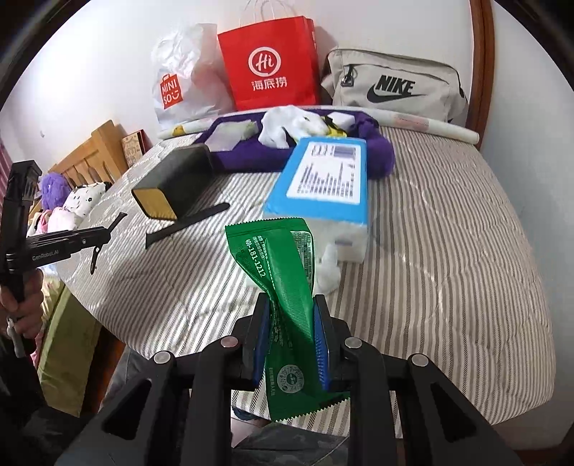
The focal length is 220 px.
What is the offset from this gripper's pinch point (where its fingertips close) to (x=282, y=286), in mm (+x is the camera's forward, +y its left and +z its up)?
(-18, 6, 15)

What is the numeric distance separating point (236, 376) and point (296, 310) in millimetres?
49

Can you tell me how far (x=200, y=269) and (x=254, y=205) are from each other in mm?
109

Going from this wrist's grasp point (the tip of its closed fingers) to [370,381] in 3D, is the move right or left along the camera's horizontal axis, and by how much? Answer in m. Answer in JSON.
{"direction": "right", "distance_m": 0.022}

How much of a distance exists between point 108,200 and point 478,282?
695 mm

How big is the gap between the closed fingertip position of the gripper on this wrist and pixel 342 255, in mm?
89

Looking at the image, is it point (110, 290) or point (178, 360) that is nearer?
point (178, 360)

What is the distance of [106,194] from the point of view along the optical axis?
16.36 inches

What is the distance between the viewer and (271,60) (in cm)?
40.3

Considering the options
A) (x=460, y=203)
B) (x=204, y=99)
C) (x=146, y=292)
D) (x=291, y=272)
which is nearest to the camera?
(x=291, y=272)

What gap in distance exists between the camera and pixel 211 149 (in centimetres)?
38.1

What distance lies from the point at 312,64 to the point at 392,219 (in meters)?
0.449

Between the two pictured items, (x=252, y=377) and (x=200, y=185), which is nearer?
(x=252, y=377)

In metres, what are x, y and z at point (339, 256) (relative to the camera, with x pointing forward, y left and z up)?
(0.203, -0.045, -0.012)

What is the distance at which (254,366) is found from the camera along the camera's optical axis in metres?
0.064

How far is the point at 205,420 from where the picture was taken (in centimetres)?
3.9

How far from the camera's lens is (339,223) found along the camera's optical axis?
0.560 feet

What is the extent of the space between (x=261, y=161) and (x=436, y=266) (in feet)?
0.893

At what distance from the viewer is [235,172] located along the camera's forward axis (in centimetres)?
34.2

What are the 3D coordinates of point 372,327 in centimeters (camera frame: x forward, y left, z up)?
(16.8, -6.8, -7.1)

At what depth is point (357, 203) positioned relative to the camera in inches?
6.91

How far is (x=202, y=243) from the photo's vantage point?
253 mm

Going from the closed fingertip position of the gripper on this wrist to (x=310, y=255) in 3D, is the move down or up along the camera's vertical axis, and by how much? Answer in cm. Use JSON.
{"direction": "up", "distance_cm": 3.0}

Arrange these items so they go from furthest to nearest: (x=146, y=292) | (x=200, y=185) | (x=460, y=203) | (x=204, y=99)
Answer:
(x=204, y=99)
(x=200, y=185)
(x=460, y=203)
(x=146, y=292)

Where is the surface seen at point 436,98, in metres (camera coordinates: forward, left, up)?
(0.340, -0.329, 0.331)

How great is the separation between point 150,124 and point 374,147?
92.5 cm

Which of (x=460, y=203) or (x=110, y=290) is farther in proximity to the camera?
(x=460, y=203)
